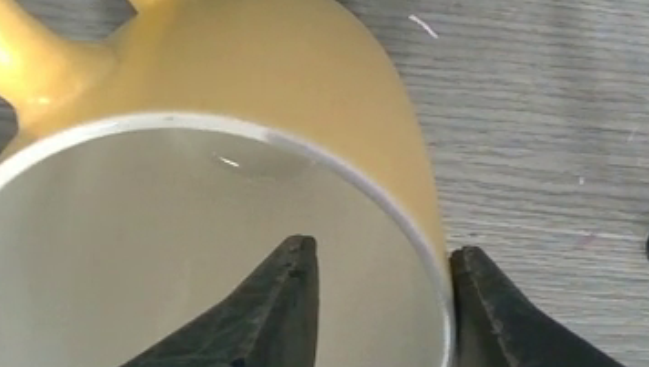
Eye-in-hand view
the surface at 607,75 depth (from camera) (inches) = 9
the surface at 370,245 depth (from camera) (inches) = 7
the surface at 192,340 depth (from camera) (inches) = 4
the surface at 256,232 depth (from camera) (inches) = 7
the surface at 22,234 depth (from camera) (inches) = 5
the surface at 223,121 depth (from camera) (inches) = 4
